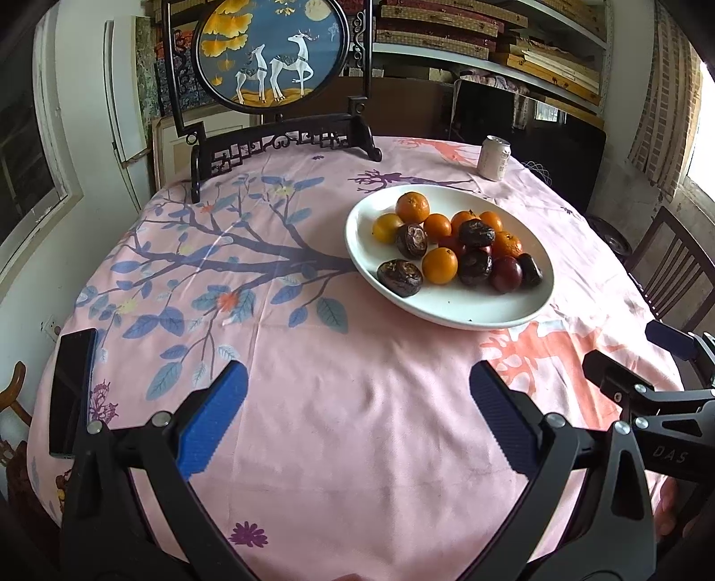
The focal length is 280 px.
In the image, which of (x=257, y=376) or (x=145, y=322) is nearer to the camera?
(x=257, y=376)

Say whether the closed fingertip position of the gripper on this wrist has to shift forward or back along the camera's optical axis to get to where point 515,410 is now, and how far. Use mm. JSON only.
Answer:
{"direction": "back", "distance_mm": 59}

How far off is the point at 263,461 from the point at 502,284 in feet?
0.904

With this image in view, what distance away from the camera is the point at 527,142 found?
1.019 metres

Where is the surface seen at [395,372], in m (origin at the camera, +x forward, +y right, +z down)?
(0.219, 0.031, 0.073)

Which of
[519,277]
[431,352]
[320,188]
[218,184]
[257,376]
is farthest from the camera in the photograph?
[218,184]

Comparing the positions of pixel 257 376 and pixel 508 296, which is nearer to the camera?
pixel 257 376

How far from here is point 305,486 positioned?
0.150 meters

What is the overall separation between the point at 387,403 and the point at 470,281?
0.491 ft

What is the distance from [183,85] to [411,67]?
1115 mm

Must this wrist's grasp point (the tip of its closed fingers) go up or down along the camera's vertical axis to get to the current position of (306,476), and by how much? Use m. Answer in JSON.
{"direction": "down", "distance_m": 0.100}

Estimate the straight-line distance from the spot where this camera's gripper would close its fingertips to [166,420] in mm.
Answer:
91

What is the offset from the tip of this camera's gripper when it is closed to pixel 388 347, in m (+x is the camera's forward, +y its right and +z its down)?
(0.104, 0.027, 0.021)

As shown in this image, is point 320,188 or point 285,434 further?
point 320,188

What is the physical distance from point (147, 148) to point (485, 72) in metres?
1.799

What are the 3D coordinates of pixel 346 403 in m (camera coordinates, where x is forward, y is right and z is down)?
(0.198, -0.009, 0.093)

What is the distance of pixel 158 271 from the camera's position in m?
0.295

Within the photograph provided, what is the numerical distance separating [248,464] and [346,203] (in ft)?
1.142

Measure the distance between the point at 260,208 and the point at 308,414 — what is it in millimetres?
317

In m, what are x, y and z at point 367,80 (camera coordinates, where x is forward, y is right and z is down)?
(0.469, 0.021, -0.433)

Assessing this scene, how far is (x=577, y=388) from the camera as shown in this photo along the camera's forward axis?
0.194m

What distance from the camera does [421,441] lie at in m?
0.176

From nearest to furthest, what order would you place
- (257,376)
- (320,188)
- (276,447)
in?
(276,447) → (257,376) → (320,188)

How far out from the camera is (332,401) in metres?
0.199

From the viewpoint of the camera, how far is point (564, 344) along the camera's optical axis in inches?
9.08

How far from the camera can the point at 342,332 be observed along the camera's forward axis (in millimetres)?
245

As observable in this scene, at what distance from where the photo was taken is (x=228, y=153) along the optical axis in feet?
1.519
